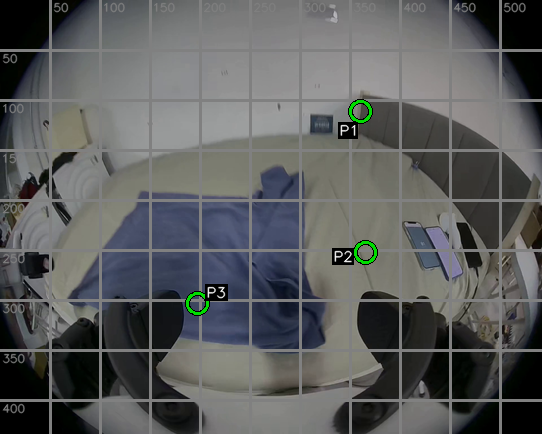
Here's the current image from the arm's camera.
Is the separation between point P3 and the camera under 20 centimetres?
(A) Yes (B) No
(B) No
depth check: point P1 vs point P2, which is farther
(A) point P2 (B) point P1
(B) point P1
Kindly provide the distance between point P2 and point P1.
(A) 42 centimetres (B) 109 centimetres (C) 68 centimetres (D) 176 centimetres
(B) 109 centimetres
